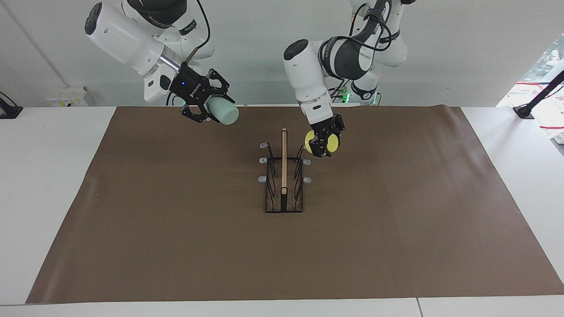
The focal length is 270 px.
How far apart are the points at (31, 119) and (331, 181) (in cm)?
130.1
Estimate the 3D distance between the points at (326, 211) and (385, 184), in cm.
25.7
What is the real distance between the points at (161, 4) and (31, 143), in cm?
96.9
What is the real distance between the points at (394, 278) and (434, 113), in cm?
79.5
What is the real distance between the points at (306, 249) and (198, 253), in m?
0.344
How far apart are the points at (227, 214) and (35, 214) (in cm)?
65.0
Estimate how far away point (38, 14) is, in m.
1.461
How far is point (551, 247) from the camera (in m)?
0.894
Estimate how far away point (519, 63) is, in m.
1.863
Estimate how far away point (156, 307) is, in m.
0.768
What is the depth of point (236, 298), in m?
0.782
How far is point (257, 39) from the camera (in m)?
1.634
